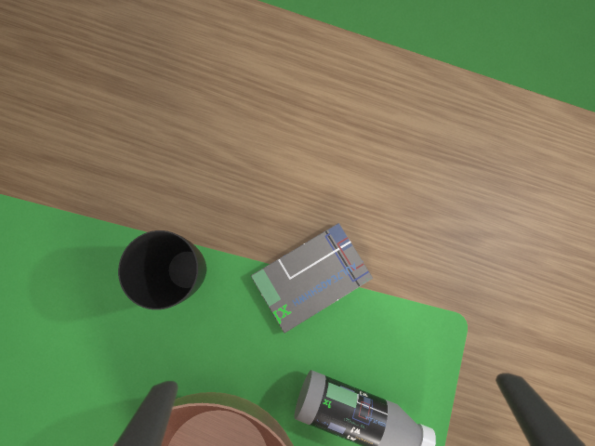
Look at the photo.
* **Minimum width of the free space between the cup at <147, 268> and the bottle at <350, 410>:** 0.142 m
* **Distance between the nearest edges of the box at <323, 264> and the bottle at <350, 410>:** 0.046 m
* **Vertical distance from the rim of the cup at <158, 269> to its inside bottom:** 0.100 m
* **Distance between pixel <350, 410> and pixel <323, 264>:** 0.146 m
